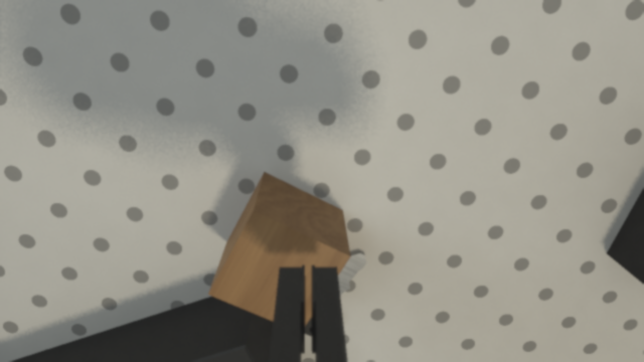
[request] what depth is the cube at (276, 242) at
[reply] 14.8 centimetres
[request] depth of the surface at (448, 43)
[reply] 16.1 centimetres
[request] Give me the direct distance from the surface at (264, 272) to the cube at (276, 242).
[reply] 1.3 centimetres
[request] What's the as-the-crow-flies distance from the surface at (131, 153) to the surface at (234, 88)?
[reply] 5.0 centimetres
[request] How far off is the surface at (623, 168) from whoever took this picture?
[reply] 18.2 centimetres
[request] Any idea how far the surface at (556, 131) is from the surface at (623, 168)?
[reply] 3.6 centimetres
[request] Checking: how far is the surface at (234, 88) from my camera right now?
[reply] 16.5 centimetres
